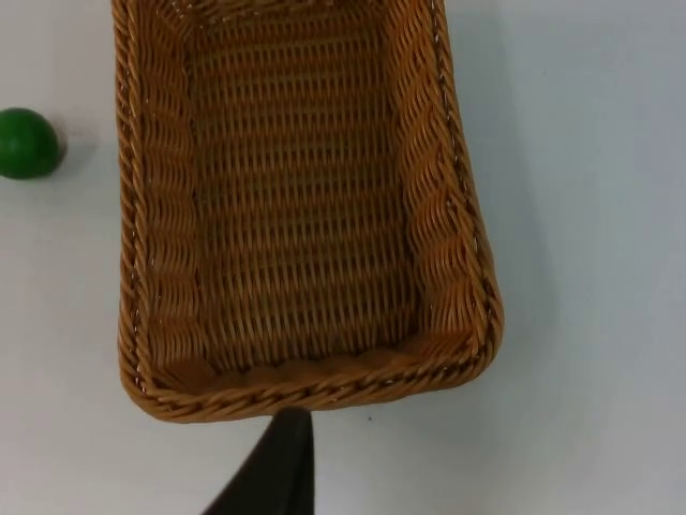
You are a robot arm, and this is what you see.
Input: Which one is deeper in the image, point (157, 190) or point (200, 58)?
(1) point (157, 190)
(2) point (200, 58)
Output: 2
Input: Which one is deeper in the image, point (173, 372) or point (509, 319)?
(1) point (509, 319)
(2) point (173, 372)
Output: 1
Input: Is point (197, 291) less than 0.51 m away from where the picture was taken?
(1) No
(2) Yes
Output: 2
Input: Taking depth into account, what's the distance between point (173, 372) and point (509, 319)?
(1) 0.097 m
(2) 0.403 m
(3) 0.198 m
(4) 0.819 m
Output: 3
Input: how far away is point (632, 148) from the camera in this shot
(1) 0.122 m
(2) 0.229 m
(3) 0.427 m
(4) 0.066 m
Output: 3
